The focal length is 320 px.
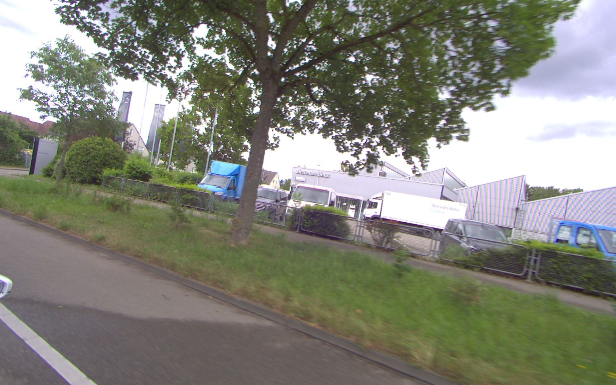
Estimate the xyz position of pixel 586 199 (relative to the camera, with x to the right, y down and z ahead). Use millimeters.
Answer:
(30281, -135, 34538)

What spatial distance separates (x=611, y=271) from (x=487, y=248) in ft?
8.74

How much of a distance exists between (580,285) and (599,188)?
35753 millimetres

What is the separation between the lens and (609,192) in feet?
110

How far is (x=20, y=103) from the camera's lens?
1097 centimetres

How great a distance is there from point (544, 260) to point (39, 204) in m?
14.3

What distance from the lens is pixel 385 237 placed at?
423 inches

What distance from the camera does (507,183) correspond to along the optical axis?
38.9 metres

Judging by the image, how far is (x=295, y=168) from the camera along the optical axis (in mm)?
45121

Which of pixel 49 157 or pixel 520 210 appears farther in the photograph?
pixel 520 210

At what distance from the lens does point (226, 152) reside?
1117 inches

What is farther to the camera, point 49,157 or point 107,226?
point 49,157

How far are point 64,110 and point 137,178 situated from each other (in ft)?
26.9

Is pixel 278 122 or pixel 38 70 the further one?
pixel 38 70

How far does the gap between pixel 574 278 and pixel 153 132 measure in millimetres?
31783

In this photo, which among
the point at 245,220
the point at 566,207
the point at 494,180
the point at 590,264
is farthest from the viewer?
the point at 494,180

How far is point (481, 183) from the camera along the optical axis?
1591 inches

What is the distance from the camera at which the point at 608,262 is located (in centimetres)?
771

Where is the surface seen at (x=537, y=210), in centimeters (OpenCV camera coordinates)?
(2661, 109, 3691)

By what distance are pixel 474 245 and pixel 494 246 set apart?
0.52 m

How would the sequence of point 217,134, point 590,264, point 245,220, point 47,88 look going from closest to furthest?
point 245,220
point 590,264
point 47,88
point 217,134

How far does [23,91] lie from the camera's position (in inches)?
408

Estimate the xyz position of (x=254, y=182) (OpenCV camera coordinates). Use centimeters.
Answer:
(-126, -42, 733)
